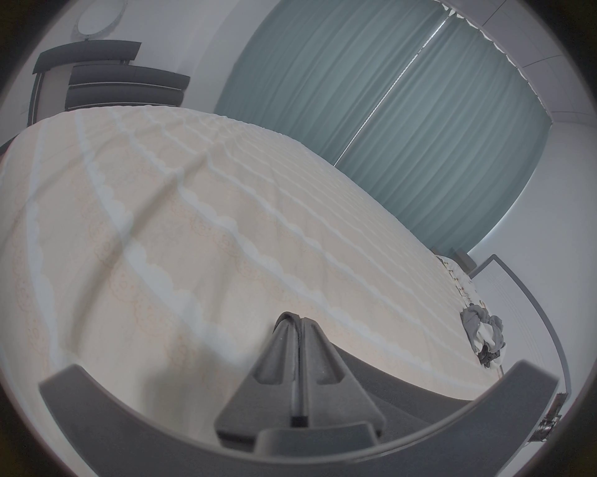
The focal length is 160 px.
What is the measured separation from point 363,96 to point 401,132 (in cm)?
46.1

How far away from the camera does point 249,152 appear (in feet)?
1.072

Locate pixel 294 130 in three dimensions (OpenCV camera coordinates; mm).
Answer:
(-32, -1075, 1414)

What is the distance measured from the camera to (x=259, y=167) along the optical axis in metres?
0.290

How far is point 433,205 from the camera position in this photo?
123.9 cm

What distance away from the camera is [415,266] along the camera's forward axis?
1.464 feet

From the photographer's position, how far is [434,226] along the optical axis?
1310mm

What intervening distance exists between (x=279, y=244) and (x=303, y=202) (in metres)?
0.139

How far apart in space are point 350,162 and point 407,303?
1438 mm

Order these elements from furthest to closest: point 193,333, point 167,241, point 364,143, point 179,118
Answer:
point 364,143 → point 179,118 → point 167,241 → point 193,333

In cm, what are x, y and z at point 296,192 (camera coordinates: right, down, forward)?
(-0.3, -8.8, 29.9)

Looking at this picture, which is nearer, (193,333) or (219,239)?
(193,333)

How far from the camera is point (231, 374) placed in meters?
0.070

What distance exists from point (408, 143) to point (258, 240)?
5.322 ft

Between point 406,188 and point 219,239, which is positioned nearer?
point 219,239

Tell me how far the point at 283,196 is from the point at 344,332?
20.5cm

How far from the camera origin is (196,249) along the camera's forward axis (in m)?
0.108

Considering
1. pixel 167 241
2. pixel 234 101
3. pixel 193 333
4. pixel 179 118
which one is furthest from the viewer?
pixel 234 101

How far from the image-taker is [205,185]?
164 mm

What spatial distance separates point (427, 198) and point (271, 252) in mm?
1694

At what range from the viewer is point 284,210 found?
0.225 meters

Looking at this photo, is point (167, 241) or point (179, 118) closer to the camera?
point (167, 241)

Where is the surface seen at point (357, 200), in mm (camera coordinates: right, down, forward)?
(233, -152, 608)
